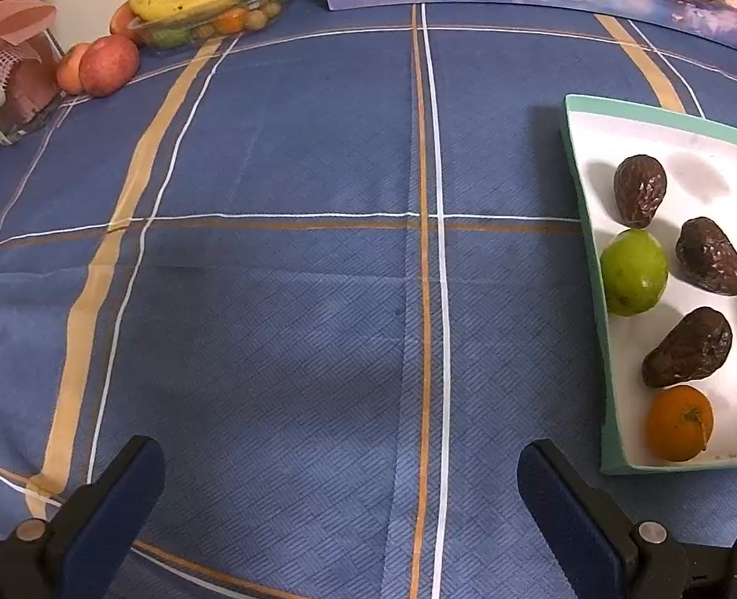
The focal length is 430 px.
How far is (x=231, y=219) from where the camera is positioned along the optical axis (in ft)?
0.862

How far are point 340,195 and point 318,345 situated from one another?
0.098m

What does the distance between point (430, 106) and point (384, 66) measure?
6.8cm

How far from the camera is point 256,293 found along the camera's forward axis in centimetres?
23.5

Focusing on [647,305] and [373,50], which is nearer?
[647,305]

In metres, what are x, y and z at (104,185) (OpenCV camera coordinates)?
(-0.224, -0.101, 0.305)

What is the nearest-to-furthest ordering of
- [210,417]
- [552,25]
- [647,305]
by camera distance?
[647,305], [210,417], [552,25]

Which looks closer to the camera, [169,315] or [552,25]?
[169,315]

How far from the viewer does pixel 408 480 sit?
0.591 ft

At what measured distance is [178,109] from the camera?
1.093ft

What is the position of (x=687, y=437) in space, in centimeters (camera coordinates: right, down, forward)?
(14.2, 5.8, 14.1)

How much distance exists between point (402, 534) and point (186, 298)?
0.588 feet

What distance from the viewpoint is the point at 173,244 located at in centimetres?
26.1

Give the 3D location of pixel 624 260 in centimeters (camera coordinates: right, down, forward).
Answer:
(12.4, -2.0, 17.8)

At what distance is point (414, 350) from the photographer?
20.8 cm

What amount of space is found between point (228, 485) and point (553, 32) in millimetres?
445

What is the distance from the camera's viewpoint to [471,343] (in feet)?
0.676

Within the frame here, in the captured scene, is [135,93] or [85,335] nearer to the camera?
[85,335]

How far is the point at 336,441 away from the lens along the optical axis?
0.631 feet

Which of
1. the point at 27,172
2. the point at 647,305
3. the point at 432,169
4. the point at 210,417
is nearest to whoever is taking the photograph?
the point at 647,305

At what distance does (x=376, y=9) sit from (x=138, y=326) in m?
0.383

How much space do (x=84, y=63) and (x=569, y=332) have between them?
1.740 feet

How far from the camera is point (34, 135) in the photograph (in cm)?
39.7
